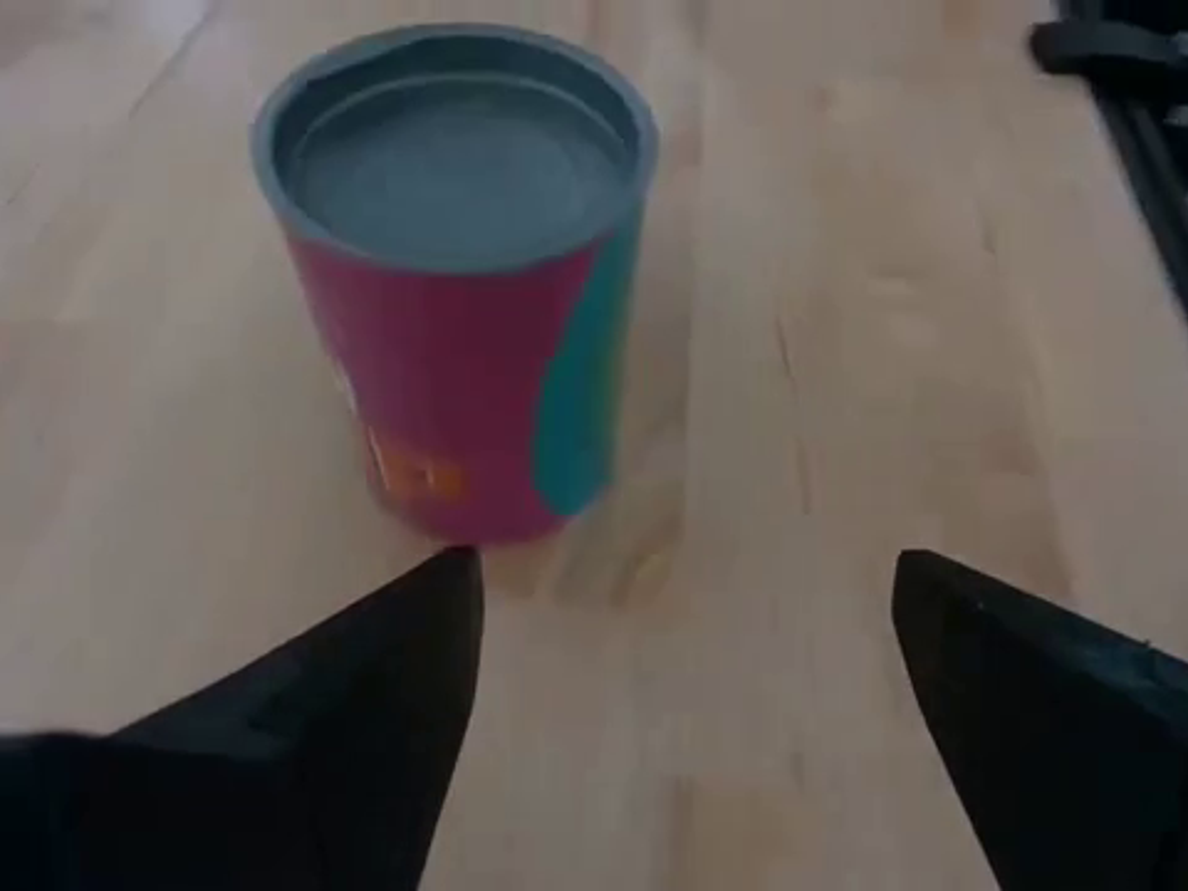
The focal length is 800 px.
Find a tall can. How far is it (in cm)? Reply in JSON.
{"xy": [451, 273], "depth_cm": 11.9}
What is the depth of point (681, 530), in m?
0.194
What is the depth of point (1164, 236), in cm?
27.2
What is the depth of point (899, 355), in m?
0.232
